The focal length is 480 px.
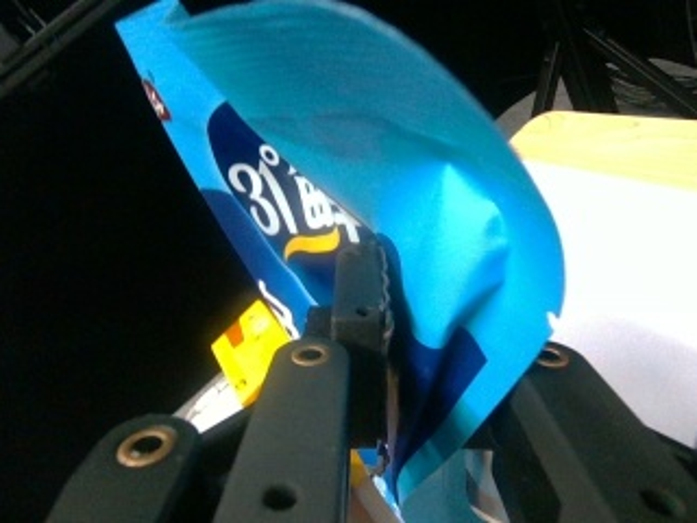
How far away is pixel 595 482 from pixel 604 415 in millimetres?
13

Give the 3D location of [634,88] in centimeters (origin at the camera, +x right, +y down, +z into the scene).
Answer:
(76.9, -46.6, 125.2)

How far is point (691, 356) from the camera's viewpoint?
23.8 cm

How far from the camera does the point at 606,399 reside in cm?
6.4

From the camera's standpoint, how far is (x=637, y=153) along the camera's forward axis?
0.38 meters

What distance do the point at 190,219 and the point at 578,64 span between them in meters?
1.06

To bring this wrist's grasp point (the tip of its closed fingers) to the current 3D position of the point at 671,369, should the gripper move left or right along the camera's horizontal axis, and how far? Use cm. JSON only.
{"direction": "right", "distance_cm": 15.6}

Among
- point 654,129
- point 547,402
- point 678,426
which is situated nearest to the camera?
point 547,402

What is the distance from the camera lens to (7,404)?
40.78 inches

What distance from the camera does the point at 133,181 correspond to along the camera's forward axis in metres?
0.99

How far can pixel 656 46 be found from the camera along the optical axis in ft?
3.79

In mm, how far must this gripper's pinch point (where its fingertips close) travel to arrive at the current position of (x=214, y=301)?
1104

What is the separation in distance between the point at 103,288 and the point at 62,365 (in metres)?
0.20

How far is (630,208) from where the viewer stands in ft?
1.07

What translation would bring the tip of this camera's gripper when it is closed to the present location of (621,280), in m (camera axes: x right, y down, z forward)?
(0.160, 0.005, 0.179)

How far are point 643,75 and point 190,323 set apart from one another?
1.28m

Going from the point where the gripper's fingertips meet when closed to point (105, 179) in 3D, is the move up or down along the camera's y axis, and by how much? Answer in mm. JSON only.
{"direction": "up", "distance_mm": 172}

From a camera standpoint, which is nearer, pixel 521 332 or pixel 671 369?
pixel 521 332

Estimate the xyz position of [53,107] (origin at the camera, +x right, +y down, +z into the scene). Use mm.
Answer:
(-544, -284, 873)

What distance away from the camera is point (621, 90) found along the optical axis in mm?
1289

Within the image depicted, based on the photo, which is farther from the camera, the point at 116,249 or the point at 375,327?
the point at 116,249

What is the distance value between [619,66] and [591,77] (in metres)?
0.07

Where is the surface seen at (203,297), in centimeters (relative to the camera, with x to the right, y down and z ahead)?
(-34.9, 8.6, 114.6)

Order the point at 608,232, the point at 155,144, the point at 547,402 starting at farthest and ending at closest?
the point at 155,144
the point at 608,232
the point at 547,402

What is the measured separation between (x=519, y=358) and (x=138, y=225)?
1070 millimetres

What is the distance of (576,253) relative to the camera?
0.33 meters

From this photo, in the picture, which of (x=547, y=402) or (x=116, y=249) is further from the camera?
(x=116, y=249)
